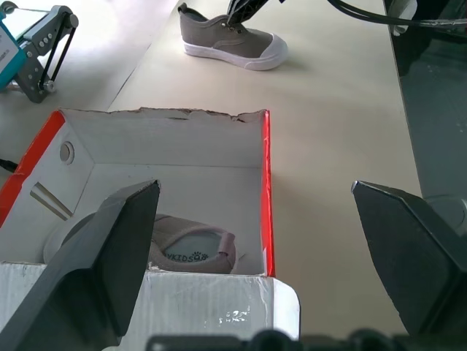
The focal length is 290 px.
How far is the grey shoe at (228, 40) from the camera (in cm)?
41.0
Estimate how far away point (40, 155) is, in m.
0.24
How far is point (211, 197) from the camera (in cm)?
28.6
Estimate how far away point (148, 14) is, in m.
0.51
